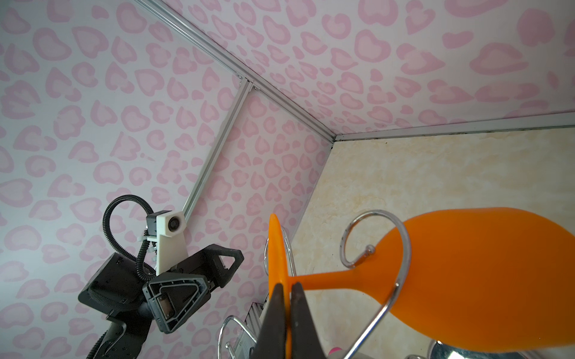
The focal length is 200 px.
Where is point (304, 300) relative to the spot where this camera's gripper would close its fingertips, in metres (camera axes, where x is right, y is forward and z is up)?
(0.008, -0.014, 0.006)

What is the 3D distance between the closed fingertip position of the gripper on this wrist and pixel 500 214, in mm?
127

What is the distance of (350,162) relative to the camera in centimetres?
67.9

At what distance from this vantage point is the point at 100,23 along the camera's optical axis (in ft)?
1.789

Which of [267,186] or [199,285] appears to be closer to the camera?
[199,285]

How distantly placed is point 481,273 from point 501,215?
37 mm

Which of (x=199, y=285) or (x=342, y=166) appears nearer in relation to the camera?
(x=199, y=285)

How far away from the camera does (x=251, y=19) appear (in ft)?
1.556

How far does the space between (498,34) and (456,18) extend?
5.9 cm

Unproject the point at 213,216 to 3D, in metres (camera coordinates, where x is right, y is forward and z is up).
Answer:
(-0.266, 0.737, -0.123)

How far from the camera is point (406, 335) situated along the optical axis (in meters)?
0.364

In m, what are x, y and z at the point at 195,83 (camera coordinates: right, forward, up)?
(-0.294, 0.651, 0.296)

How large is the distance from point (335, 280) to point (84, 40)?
2.682 feet

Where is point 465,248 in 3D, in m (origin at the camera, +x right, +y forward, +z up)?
(0.093, 0.103, -0.033)

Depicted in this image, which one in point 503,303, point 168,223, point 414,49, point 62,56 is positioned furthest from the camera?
point 62,56

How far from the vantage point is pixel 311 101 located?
27.30 inches

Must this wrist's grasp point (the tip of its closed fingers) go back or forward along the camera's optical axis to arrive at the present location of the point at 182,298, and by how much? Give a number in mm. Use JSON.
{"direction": "forward", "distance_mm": 167}

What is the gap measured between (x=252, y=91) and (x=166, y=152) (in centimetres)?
34.8

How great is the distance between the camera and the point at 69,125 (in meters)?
0.551

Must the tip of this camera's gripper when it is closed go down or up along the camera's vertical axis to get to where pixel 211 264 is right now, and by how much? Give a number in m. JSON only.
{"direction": "down", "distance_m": 0.077}

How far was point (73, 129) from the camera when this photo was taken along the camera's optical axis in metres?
0.556

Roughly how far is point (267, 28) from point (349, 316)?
66.5cm

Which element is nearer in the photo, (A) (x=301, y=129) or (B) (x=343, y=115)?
(B) (x=343, y=115)

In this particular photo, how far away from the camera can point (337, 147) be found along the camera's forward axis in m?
0.776

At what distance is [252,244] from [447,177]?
0.662 meters

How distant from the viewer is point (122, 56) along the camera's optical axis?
57.4 centimetres

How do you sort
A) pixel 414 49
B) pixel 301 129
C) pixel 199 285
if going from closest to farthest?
pixel 199 285 < pixel 414 49 < pixel 301 129
